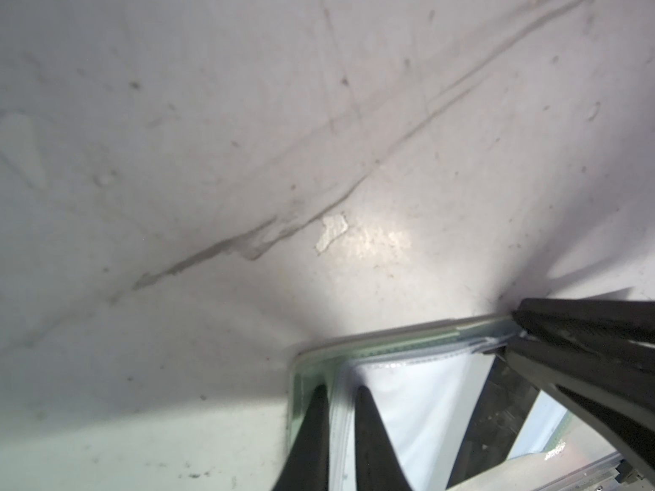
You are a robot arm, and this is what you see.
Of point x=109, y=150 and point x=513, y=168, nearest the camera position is point x=109, y=150.
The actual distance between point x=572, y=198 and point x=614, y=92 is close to 2.8 cm.
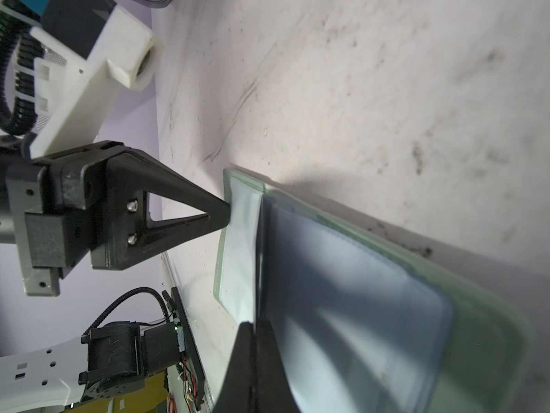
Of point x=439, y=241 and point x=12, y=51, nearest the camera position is point x=439, y=241.
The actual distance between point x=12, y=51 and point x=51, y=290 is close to 12.7 cm.
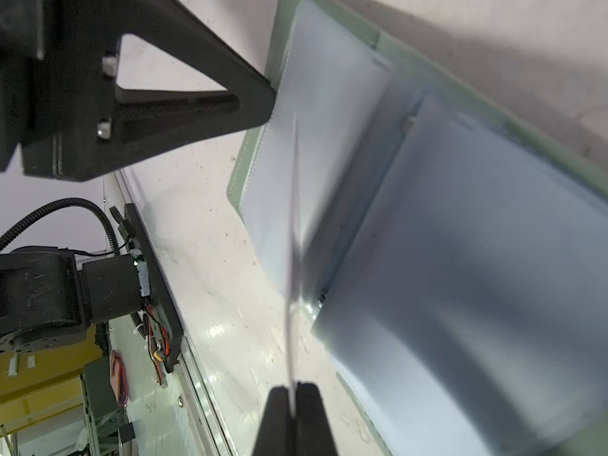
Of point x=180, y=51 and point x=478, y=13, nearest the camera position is point x=478, y=13.
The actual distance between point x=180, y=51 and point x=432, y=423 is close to 13.3 cm.
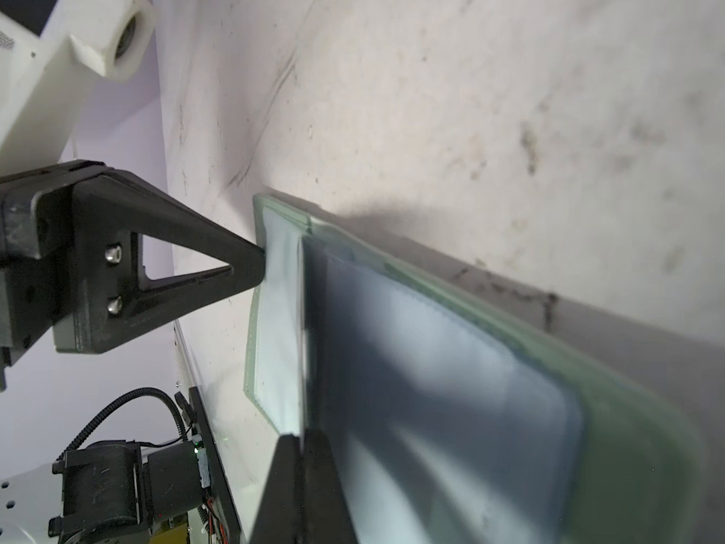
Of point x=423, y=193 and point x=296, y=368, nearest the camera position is point x=423, y=193.
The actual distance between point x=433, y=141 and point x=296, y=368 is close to 9.8 cm.
